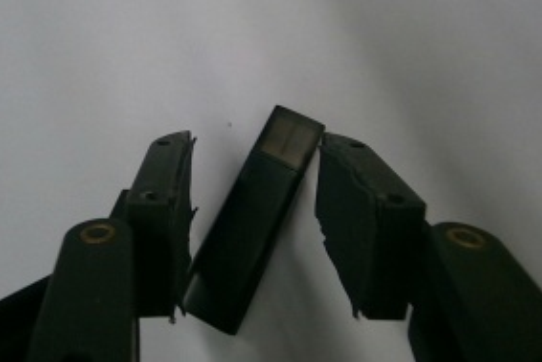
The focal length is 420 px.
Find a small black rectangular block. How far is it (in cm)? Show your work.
Location: (253, 211)
Endpoints: (205, 320), (296, 111)
Size in pixels = √((296 − 205)² + (320 − 111)²) = 228 px
Actual size ≈ 6.0 cm
Distance = focal length × actual size ÷ size in pixels = 420 × 6.0 ÷ 228 = 11.1 cm
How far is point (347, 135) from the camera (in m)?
0.120
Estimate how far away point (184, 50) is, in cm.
13.4
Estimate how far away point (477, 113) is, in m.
0.118
